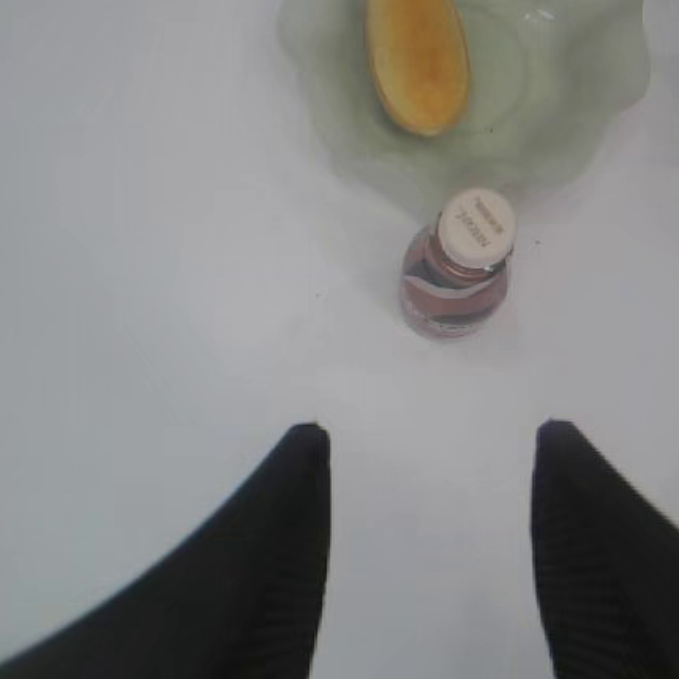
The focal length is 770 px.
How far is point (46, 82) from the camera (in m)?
0.492
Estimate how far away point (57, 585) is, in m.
0.432
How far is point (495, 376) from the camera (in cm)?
46.8
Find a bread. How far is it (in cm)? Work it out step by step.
Pixel: (419, 62)
Opposite edges: (366, 46), (461, 31)
Apparent size = √((461 − 366)² + (46 − 31)²) = 96 px
True size ≈ 5.6 cm
Distance = focal length × true size ÷ apparent size = 770 × 5.6 ÷ 96 = 44.9 cm
